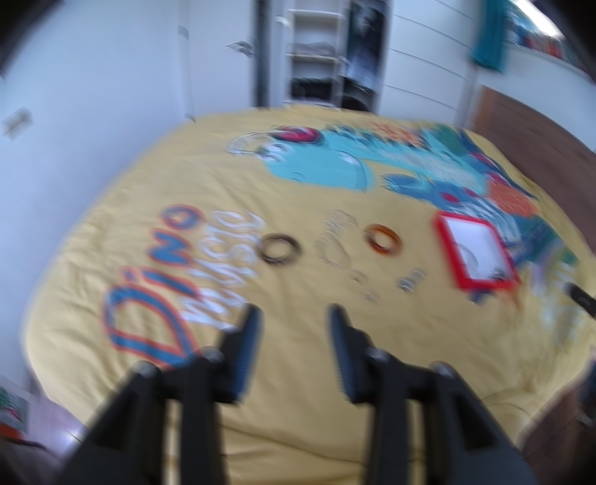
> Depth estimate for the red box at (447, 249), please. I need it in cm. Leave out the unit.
44.4
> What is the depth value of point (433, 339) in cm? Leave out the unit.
31.5
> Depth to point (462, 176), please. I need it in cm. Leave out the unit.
72.3
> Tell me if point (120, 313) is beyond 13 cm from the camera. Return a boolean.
true
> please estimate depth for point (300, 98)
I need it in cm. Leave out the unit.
147.2
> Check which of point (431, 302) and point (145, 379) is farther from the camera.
point (431, 302)
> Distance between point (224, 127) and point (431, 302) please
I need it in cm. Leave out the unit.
104.0
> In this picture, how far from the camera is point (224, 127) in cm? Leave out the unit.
91.0
